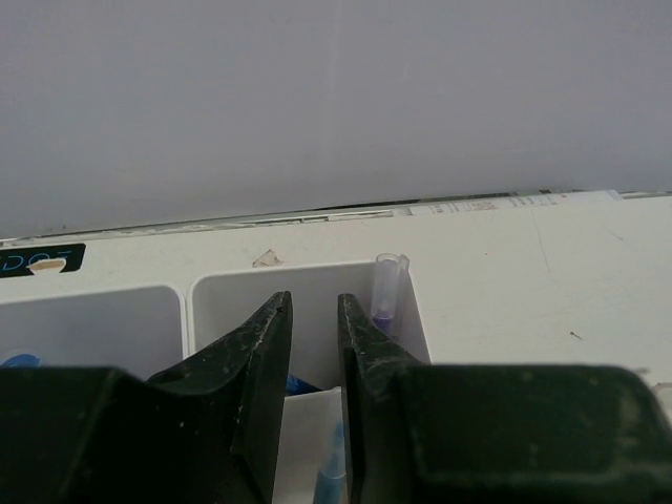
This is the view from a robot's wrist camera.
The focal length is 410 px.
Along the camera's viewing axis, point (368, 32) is 13 inches out.
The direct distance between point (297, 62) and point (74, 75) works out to 7 inches.
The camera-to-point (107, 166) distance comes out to 14 inches.
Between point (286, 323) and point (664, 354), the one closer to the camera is point (286, 323).
